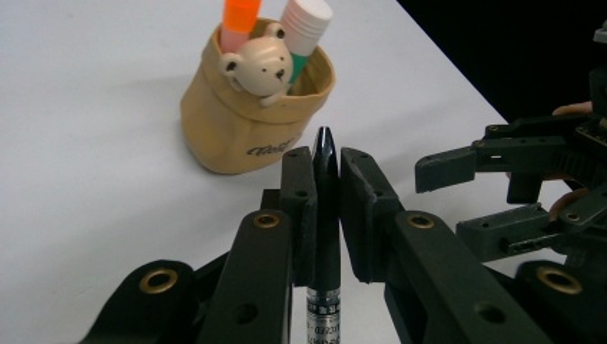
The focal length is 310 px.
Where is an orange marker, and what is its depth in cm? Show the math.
Pixel: (239, 17)
Endpoints: (221, 23), (253, 27)
Apparent size = sqrt((253 - 221)**2 + (27 - 23)**2) = 32 px
True size ~ 1.5 cm
Depth = focal length * true size / apparent size = 310 * 1.5 / 32 = 14.5 cm
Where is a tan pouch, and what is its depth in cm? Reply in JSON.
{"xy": [244, 122], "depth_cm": 17.0}
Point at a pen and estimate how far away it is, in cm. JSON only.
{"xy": [325, 237], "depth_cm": 9.2}
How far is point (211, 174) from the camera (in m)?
0.210
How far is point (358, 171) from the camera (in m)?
0.086
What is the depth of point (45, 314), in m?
0.138
